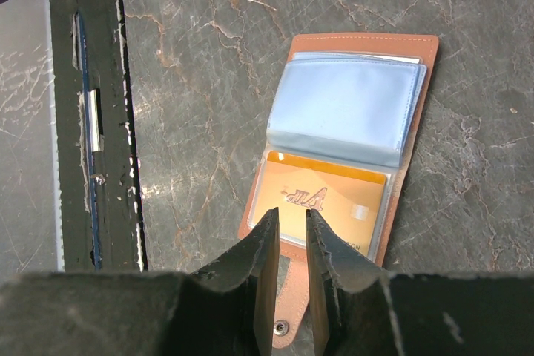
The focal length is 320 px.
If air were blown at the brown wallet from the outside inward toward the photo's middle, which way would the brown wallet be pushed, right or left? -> left
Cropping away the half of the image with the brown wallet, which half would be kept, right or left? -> left
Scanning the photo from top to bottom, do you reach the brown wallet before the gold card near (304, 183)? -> yes
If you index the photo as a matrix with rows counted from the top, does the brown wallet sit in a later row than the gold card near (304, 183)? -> no
